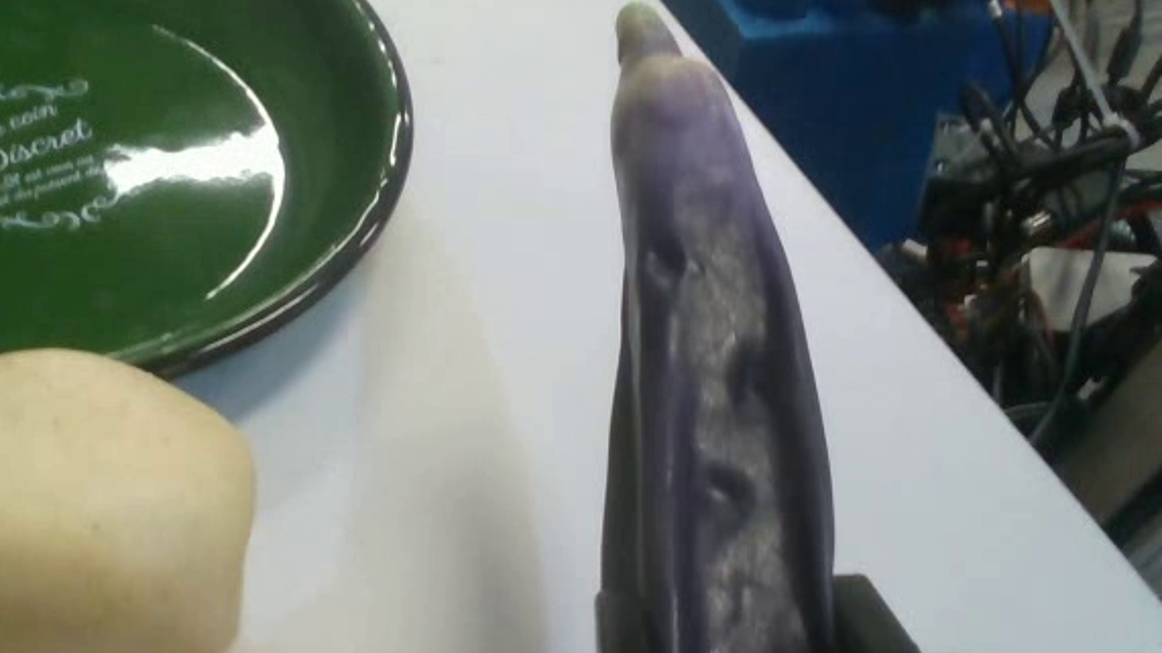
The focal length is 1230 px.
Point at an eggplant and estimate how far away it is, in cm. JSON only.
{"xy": [717, 538], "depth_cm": 17.0}
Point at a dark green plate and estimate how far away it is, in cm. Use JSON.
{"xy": [173, 153], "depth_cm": 38.4}
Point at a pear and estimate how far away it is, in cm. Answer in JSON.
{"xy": [55, 503], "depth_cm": 23.7}
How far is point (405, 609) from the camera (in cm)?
30.6
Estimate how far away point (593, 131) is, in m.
0.427
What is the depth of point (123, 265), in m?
0.355
